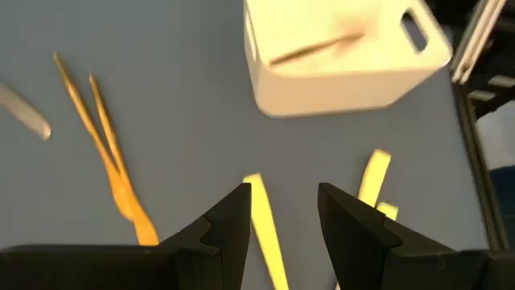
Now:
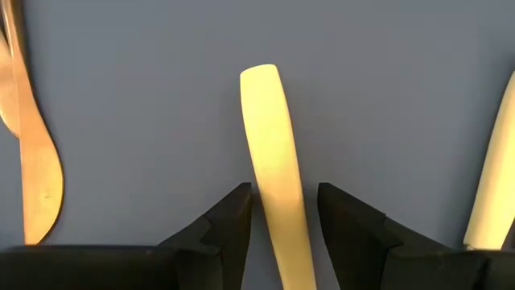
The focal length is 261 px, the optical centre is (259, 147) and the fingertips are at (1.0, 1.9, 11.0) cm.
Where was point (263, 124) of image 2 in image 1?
[260, 215]
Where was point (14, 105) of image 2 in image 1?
[126, 202]
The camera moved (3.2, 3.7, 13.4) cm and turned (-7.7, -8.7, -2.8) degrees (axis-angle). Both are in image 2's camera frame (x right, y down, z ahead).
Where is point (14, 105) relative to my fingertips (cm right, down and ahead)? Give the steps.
In image 1: (126, 202)
Lens distortion: small
With the camera's turn undone = (126, 202) rotated by (7.7, 8.7, 2.8) degrees = (173, 159)
Shift in x = 173 - 14 = 159 px
Pixels from centre = 173 - 259 = -86 px
Depth = (focal length · move right - pixels from centre · move ahead) / shift = (261 · 3.2 - (-86) · 13.4) / 159 = (835.2 - (-1152.4)) / 159 = 1987.6 / 159 = 12.5 cm
Right of the camera ≈ -11.9 cm
Down from the camera ≈ -2.0 cm
Offset = (right, down, depth) - fingertips = (-11.9, -2.0, 12.5) - (1.0, 1.9, 11.0) = (-12.9, -3.9, 1.5) cm
Would closing now pinch that exact spot? no
